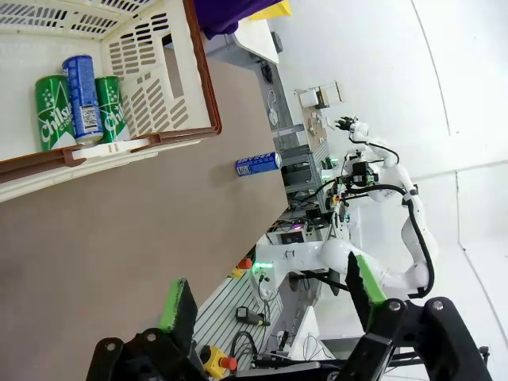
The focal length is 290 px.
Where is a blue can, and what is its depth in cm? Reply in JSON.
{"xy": [267, 162], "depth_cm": 81.8}
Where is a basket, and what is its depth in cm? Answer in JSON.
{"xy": [124, 33], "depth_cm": 40.5}
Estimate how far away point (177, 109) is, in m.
0.402
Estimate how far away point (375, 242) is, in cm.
390.0
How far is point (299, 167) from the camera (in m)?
2.957
